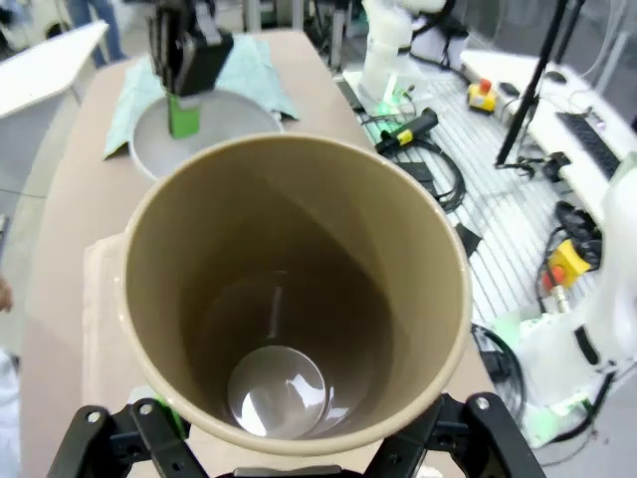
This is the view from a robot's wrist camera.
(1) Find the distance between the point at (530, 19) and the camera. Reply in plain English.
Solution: The estimated depth of the point at (530, 19) from the camera is 247.5 cm.
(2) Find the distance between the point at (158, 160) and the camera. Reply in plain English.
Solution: The estimated depth of the point at (158, 160) from the camera is 26.2 cm.
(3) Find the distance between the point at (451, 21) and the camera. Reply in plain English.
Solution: The estimated depth of the point at (451, 21) from the camera is 190.4 cm.
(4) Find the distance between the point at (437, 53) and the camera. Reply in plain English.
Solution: The estimated depth of the point at (437, 53) from the camera is 208.0 cm.
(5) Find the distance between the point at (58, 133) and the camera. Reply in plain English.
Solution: The estimated depth of the point at (58, 133) from the camera is 206.7 cm.
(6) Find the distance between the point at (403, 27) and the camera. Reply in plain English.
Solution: The estimated depth of the point at (403, 27) from the camera is 75.2 cm.
